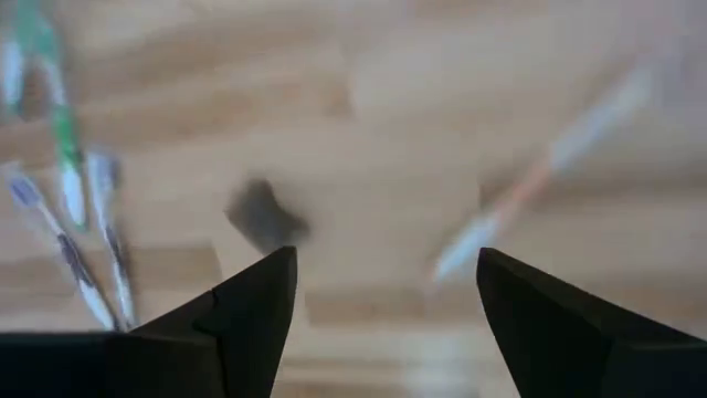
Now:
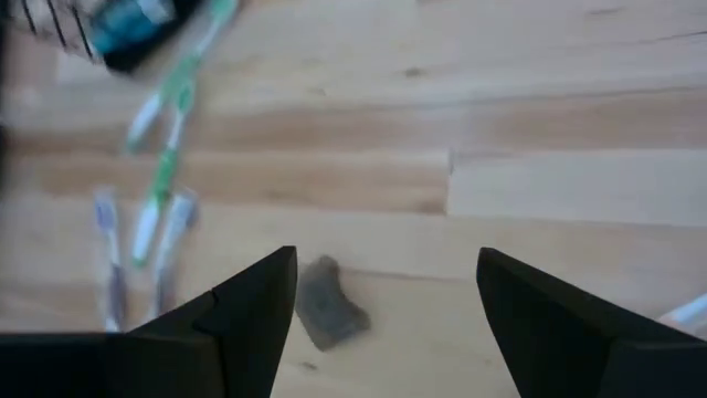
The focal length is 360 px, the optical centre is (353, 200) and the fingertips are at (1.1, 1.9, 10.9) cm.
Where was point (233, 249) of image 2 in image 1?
[169, 193]
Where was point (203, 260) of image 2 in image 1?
[143, 210]
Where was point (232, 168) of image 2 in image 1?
[135, 113]
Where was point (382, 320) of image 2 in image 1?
[319, 221]
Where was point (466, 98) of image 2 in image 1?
out of view
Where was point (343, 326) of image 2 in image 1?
[286, 236]
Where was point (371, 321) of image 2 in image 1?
[309, 225]
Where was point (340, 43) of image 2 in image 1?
out of view
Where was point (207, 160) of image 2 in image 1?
[105, 109]
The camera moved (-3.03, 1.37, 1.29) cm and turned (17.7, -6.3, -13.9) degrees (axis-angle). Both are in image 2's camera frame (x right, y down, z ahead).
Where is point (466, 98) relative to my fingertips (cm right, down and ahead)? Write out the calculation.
In image 1: out of view, so can't triangulate
Depth by eye ≈ 25.0 cm
Right of the camera = (x − centre x) × depth ÷ focal length = (466 − 353) × 25.0 ÷ 360 = 7.8 cm
Down from the camera = (y − centre y) × depth ÷ focal length = (98 − 200) × 25.0 ÷ 360 = -7.1 cm
From the fingertips = (right, down, depth) − fingertips = (7.8, -7.1, 25.0) − (1.1, 1.9, 10.9) = (6.7, -9.0, 14.1) cm
Between the fingers? no
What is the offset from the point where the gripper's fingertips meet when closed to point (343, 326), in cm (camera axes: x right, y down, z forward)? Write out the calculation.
In image 1: (286, 236)
Lens distortion: small
With the camera's turn undone = (286, 236) rotated by (-17.7, 6.3, 13.9) degrees = (302, 339)
Disparity in x = 302 − 343 = -41 px
Pixels from centre = 302 − 353 = -51 px
Depth = (focal length × move right − pixels from centre × move ahead) ÷ disparity = (360 × (-3.03) − (-51) × 1.29) ÷ (-41) = (-1090.8 − (-65.79)) ÷ (-41) = -1025.01 ÷ (-41) = 25.0 cm
Right of the camera = (x − centre x) × depth ÷ focal length = (343 − 353) × 25.0 ÷ 360 = -0.7 cm
Down from the camera = (y − centre y) × depth ÷ focal length = (326 − 200) × 25.0 ÷ 360 = 8.8 cm
From the fingertips = (right, down, depth) − fingertips = (-0.7, 8.8, 25.0) − (1.1, 1.9, 10.9) = (-1.8, 6.9, 14.1) cm
Between the fingers? no
